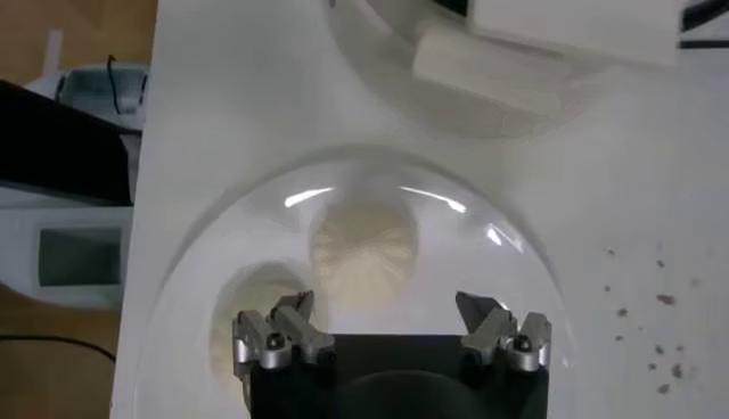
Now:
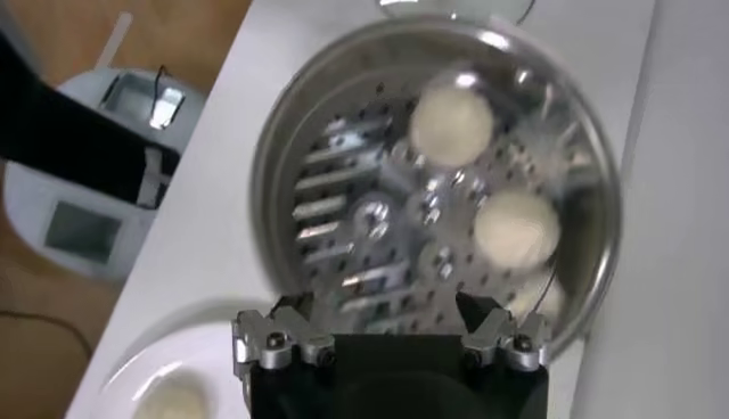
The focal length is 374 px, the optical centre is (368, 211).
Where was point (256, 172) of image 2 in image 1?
out of view
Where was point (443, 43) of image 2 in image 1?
out of view
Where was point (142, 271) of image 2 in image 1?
[154, 164]
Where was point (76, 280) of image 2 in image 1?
[95, 327]
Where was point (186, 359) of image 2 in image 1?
[258, 251]
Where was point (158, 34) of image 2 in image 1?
[97, 41]
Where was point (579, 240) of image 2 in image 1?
out of view
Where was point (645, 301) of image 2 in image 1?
out of view
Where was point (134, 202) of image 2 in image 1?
[129, 201]
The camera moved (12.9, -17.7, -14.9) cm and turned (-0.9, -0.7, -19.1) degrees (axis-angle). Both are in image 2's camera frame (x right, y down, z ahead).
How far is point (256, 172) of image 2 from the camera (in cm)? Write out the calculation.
Match in image 1: out of view, so can't triangulate
Estimated depth ≈ 28.3 cm
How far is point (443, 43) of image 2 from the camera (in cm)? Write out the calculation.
Match in image 1: out of view, so can't triangulate
Estimated depth ≈ 33.2 cm
